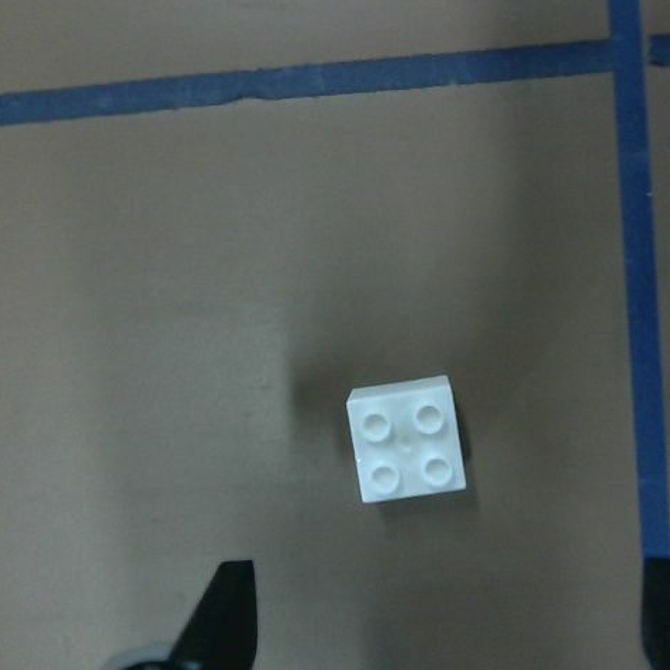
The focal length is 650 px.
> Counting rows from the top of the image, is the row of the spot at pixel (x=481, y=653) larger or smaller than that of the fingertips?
The row number is larger for the spot at pixel (x=481, y=653).
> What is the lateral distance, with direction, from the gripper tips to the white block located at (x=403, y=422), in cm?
My estimate is 1.2 cm to the left.
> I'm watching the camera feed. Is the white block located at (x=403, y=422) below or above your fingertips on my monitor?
In the photo, the white block located at (x=403, y=422) is above the fingertips.
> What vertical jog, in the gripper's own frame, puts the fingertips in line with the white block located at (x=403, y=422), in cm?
Go 2.9 cm up.
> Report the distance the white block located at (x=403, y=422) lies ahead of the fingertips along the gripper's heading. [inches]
Roughly 1.2 in ahead of the tips.
